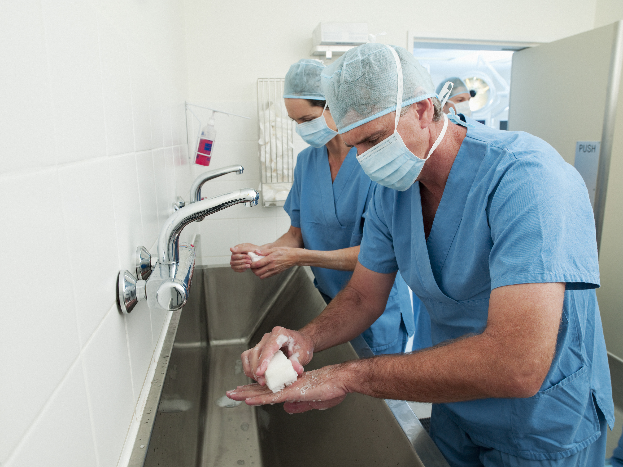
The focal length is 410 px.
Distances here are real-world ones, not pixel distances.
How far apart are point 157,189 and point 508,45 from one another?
2561mm

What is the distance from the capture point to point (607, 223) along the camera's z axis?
2439 mm

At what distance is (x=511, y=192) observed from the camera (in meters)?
0.71

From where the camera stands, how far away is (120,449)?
651mm

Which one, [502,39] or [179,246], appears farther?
[502,39]

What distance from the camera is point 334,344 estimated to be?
1.02m

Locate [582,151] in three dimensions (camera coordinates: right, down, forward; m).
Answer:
(1.60, -0.48, 2.46)

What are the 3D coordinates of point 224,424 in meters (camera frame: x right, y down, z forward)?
(-0.26, 0.58, 1.25)

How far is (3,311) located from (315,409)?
0.81 metres

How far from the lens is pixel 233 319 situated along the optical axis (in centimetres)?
181

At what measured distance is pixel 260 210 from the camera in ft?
8.16

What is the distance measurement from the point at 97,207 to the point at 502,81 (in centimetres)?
606

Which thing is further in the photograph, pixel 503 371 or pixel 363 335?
pixel 363 335

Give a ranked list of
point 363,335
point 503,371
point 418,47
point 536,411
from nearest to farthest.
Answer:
1. point 503,371
2. point 536,411
3. point 363,335
4. point 418,47

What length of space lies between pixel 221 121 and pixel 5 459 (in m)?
2.21

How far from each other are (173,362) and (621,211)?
252 cm

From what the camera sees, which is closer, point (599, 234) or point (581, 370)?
point (581, 370)

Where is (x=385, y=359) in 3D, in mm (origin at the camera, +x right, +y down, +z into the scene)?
(138, 234, 771)

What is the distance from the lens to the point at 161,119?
1.26 meters

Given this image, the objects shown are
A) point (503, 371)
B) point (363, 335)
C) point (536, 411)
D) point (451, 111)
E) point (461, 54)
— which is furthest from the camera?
point (461, 54)

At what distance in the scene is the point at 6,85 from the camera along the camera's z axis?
0.36 m

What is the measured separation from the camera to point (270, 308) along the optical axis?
70.4 inches

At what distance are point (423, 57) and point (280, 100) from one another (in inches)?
160
